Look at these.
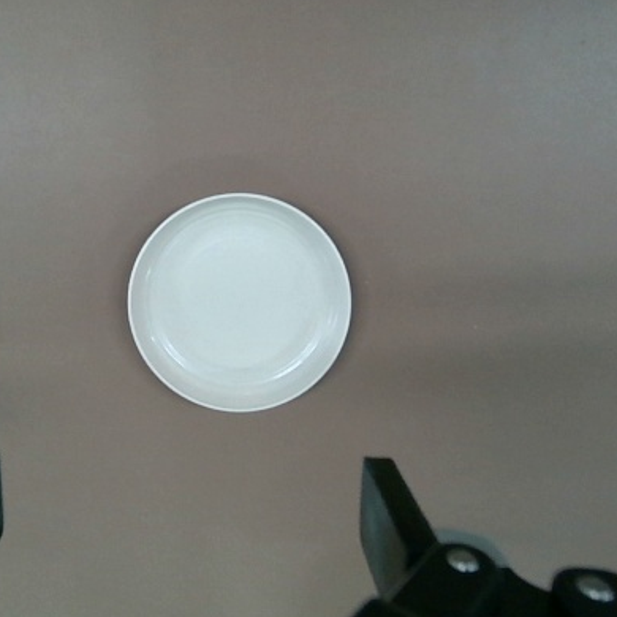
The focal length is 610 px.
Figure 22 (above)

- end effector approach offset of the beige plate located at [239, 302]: 39.6 centimeters
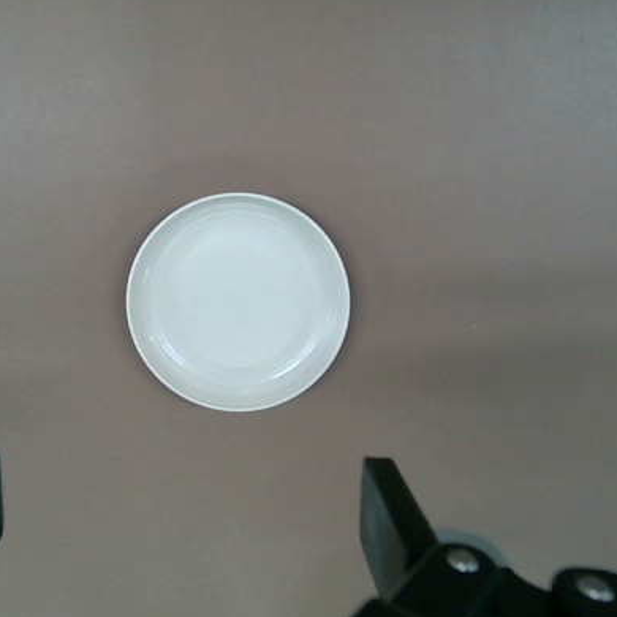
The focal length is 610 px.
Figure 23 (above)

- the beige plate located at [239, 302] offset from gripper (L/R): 2.6 centimeters to the right
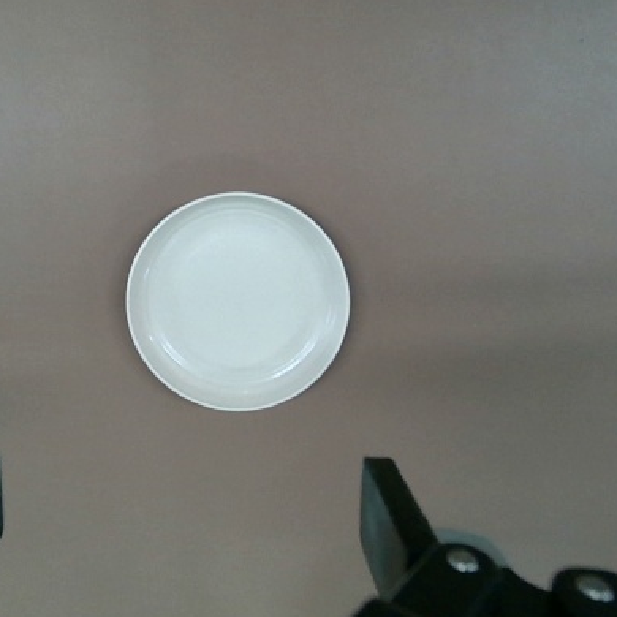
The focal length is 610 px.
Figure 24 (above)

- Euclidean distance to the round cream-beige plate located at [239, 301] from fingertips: 39.8 centimeters
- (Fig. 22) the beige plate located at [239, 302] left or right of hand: right
